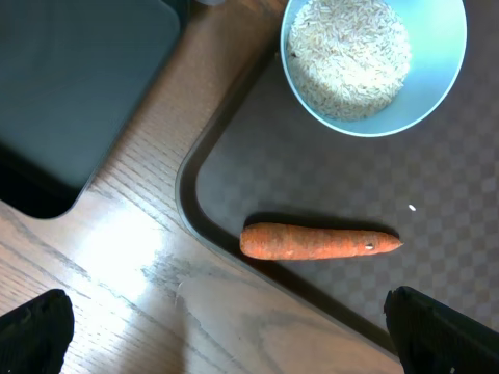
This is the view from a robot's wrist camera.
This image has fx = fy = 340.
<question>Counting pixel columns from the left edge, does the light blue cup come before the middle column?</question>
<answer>no</answer>
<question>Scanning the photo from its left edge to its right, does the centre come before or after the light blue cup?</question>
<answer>before</answer>
